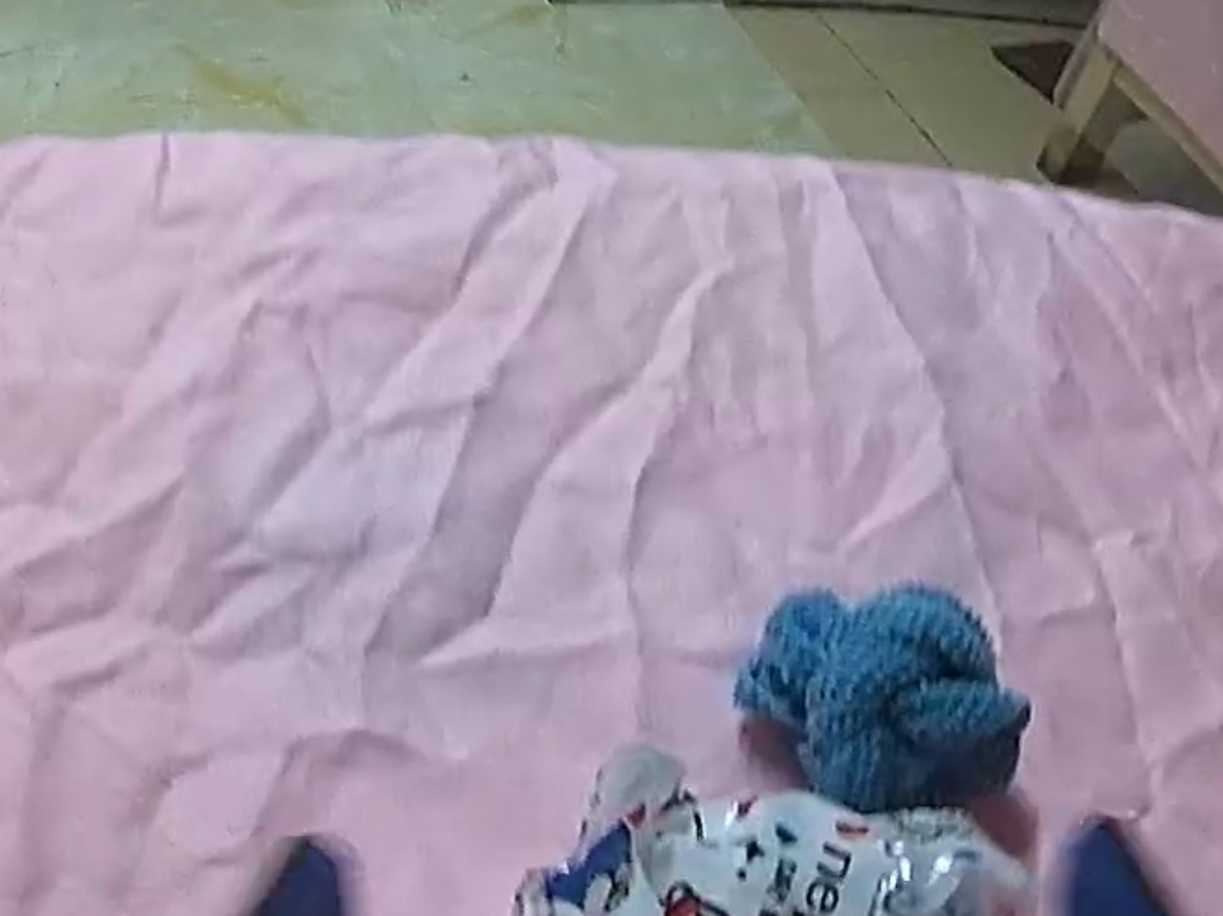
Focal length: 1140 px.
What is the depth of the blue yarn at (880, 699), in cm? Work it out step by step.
Actual size ~ 3.7 cm
Edges: (741, 707), (1012, 692)
Size in pixels = sqrt((1012 - 741)**2 + (707 - 692)**2) = 271 px
Distance = focal length * actual size / size in pixels = 1140 * 3.7 / 271 = 15.6 cm
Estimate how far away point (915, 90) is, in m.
1.82
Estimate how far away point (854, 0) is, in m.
1.96
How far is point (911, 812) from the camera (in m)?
0.15
